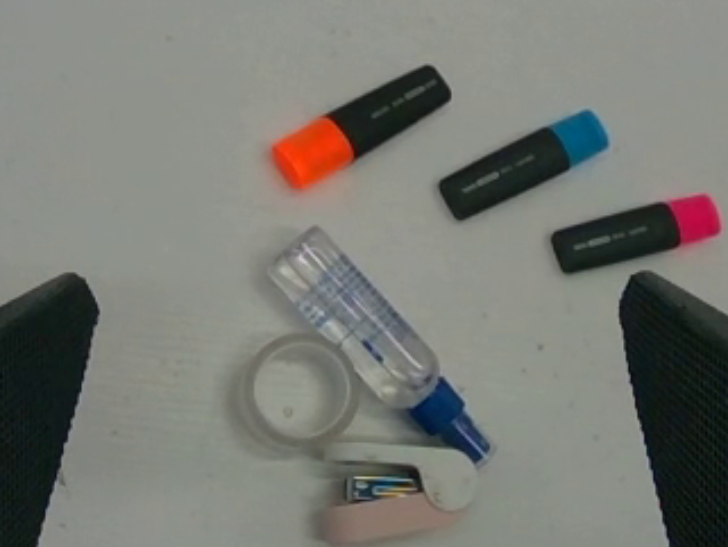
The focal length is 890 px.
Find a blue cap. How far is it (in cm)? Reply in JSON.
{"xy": [443, 416], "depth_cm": 39.1}
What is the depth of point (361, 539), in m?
0.36
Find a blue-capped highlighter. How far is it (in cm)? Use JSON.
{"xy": [549, 153], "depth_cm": 47.3}
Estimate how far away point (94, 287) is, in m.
0.38
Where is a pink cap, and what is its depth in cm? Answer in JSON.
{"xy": [695, 212], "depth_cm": 49.4}
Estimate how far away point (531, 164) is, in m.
0.47
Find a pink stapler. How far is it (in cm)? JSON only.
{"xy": [404, 489], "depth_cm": 37.5}
